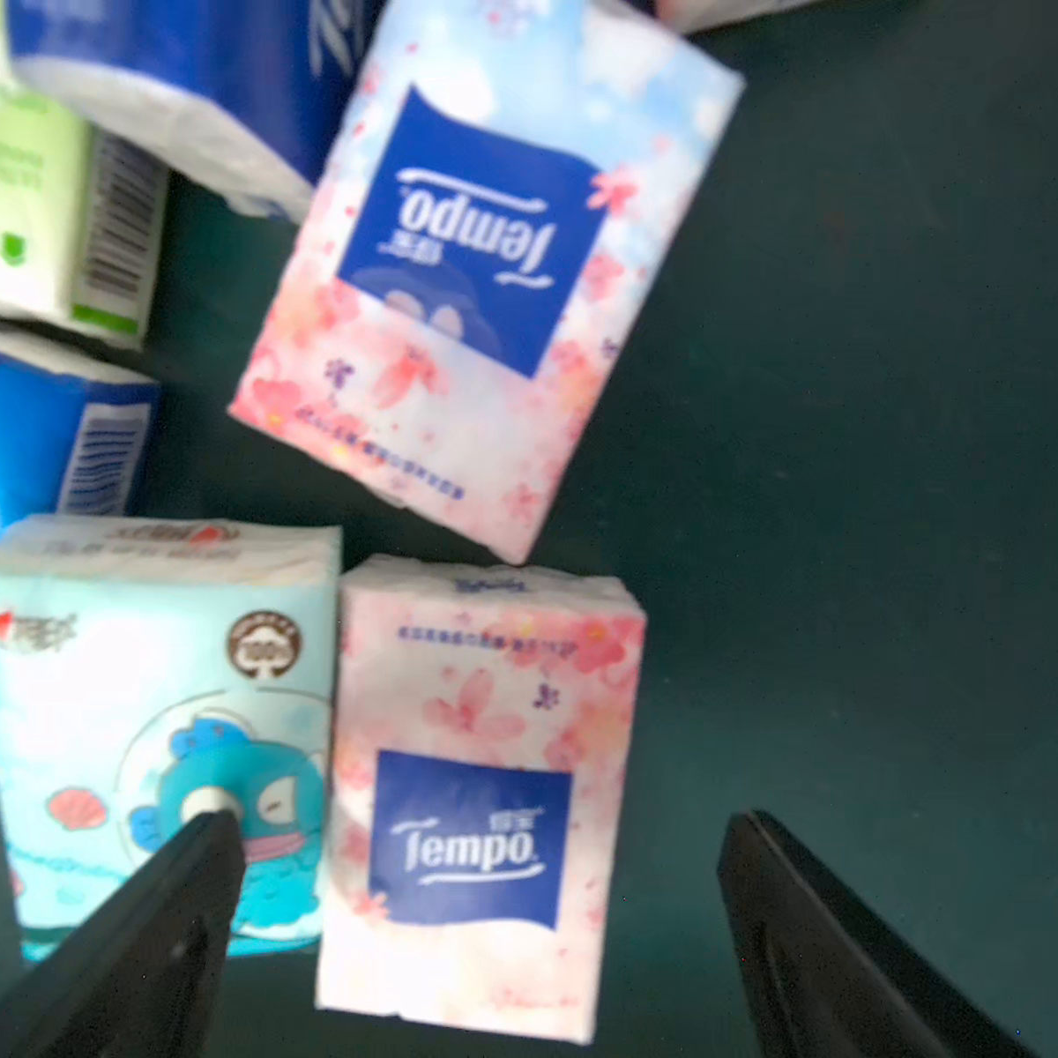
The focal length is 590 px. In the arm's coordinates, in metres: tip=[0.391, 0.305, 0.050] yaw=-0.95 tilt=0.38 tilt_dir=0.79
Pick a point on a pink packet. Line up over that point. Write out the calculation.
Pink packet: pixel (482, 697)
Where the gripper would land: (487, 834)
Gap right in the picture ≈ -0.001 m
Gap up in the picture ≈ 0.023 m
Picture right, in the arm's axes = (cos(yaw), sin(yaw)) = (cos(-0.95), sin(-0.95)) = (0.582, -0.813)
Picture up, in the arm's axes = (-sin(yaw), cos(yaw)) = (0.813, 0.582)
Move = gap right × picture right + gap up × picture up = -0.001 × (0.582, -0.813) + 0.023 × (0.813, 0.582) = (0.018, 0.014) m
Target = tip + move = (0.391, 0.305) + (0.018, 0.014) = (0.409, 0.319) m
Length of the move = √(0.018² + 0.014²) = 0.023 m
Lined up already (within 0.02 m)? 0.023 ≥ 0.02, so no
